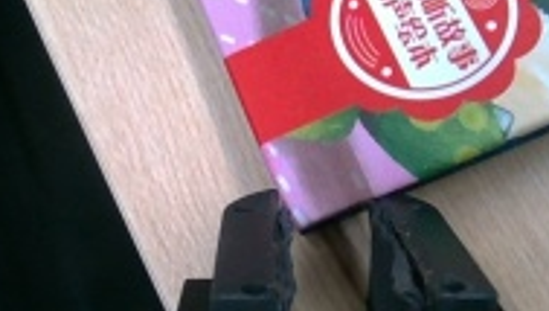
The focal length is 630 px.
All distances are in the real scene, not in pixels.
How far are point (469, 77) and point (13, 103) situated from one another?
5.02 inches

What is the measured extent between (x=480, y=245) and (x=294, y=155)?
0.040m

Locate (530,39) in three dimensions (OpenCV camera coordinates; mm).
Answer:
(44, -20, 110)

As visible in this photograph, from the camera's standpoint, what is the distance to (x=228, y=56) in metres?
0.105

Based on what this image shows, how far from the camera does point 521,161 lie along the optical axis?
0.368ft

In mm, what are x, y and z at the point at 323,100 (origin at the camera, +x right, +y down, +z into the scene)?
(8, -8, 99)

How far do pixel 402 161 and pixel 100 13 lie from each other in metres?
0.076

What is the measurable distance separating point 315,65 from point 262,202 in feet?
0.082

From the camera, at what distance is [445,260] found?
0.242ft

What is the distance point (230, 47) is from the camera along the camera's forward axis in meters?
0.102

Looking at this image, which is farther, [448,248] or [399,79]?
[399,79]

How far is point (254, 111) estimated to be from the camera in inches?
3.87

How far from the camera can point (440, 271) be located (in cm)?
7.1

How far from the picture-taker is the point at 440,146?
98 millimetres

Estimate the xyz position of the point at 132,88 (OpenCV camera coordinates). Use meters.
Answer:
(-0.029, -0.013, 0.129)

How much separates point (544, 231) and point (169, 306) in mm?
69

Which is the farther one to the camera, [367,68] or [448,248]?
[367,68]

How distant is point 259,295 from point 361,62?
0.168 feet

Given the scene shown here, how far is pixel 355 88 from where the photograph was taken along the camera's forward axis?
0.103 meters

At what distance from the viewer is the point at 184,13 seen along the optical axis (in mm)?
131
